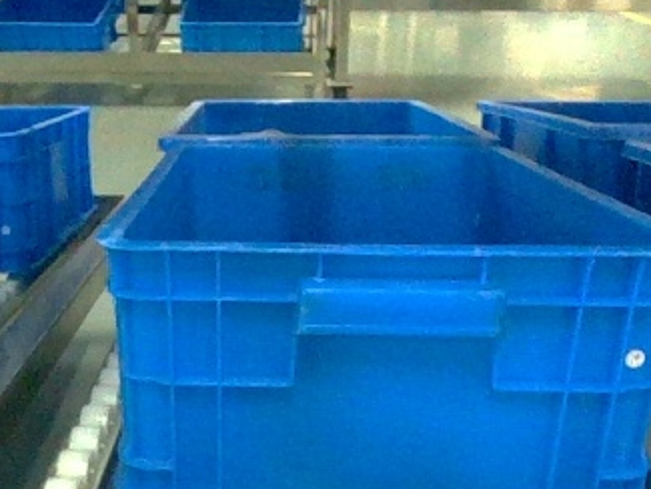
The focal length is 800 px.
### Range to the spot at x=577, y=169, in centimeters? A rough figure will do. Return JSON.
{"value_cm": 94}

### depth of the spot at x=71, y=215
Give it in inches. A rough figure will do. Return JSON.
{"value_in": 42}

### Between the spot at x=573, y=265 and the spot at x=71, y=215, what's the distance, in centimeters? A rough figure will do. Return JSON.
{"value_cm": 78}

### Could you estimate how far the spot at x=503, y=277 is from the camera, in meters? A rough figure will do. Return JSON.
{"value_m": 0.43}

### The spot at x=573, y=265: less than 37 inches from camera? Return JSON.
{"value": true}

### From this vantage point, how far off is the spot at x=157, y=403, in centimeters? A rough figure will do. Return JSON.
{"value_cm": 44}

